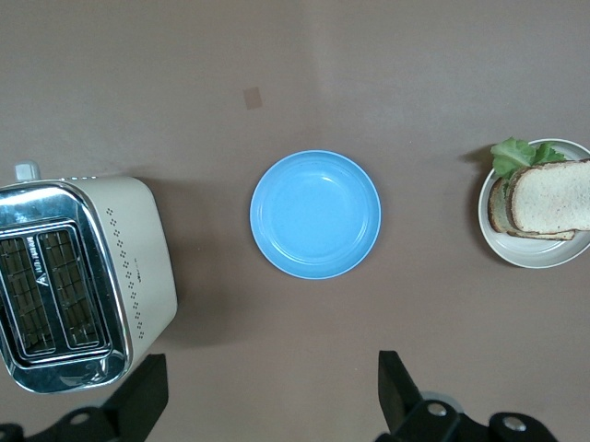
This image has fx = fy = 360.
[request] A point further along the ray from the bread slice at x=548, y=197 past the toaster at x=88, y=294 lies on which side of the toaster at x=88, y=294, right or left?
[reply] left
[request] If the bread slice at x=548, y=197 is nudged a bit to the right in the camera view, does the horizontal gap between it and the toaster at x=88, y=294 shrink?
[reply] no
[request] Tearing strips off a print of this image starting at its top, which of the toaster at x=88, y=294 or the bread slice at x=548, y=197 is torn away first?
[reply] the bread slice
[request] Sweeping your gaze down the frame from its upper edge, which would you notice first, the bread slice at x=548, y=197 or the toaster at x=88, y=294?
[reply] the bread slice
